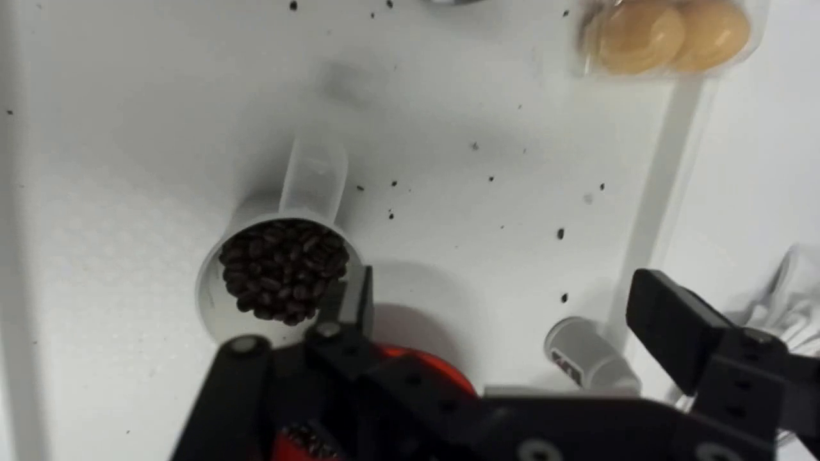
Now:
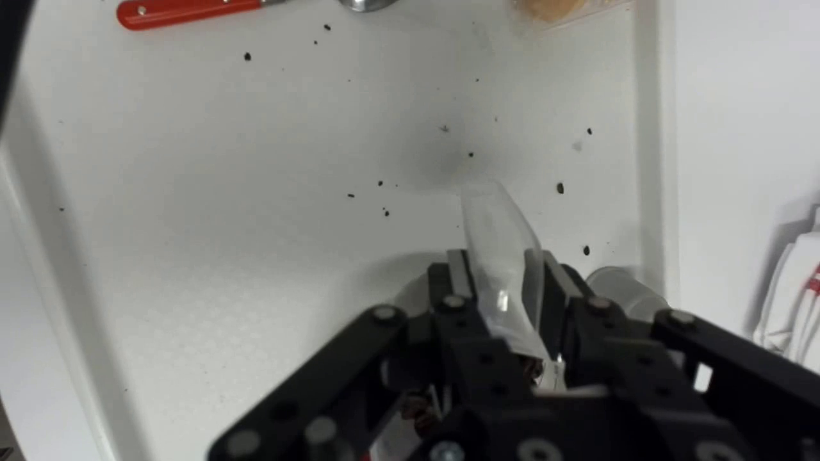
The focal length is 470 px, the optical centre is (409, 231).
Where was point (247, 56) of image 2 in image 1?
[293, 5]
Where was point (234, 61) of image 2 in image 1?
[278, 7]
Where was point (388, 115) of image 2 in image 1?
[424, 116]
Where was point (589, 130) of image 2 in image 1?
[602, 186]
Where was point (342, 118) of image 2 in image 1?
[376, 104]
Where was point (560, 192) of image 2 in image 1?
[559, 237]
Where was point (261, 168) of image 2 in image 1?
[272, 133]
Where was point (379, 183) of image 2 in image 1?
[393, 183]
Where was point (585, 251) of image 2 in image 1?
[563, 298]
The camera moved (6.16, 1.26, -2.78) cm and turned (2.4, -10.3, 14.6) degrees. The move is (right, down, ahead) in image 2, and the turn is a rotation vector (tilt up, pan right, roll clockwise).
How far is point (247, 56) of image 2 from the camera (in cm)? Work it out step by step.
Same point in image 1: (293, 5)
Lens distortion: small
Corrected for the turn = (293, 5) rotated by (-2.4, 10.3, -14.6) degrees = (333, 60)
Parallax in x = 333 - 247 = 86 px
Pixels from centre = 333 - 409 = -76 px
Depth = (focal length * move right - pixels from centre * move ahead) / parallax = (470 * 6.16 - (-76) * (-2.78)) / 86 = (2895.2 - 211.28) / 86 = 2683.92 / 86 = 31.2 cm
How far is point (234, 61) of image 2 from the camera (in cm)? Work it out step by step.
Same point in image 1: (278, 7)
Lens distortion: small
Corrected for the turn = (278, 7) rotated by (-2.4, 10.3, -14.6) degrees = (320, 67)
Parallax in x = 320 - 234 = 86 px
Pixels from centre = 320 - 409 = -89 px
Depth = (focal length * move right - pixels from centre * move ahead) / parallax = (470 * 6.16 - (-89) * (-2.78)) / 86 = (2895.2 - 247.42) / 86 = 2647.78 / 86 = 30.8 cm
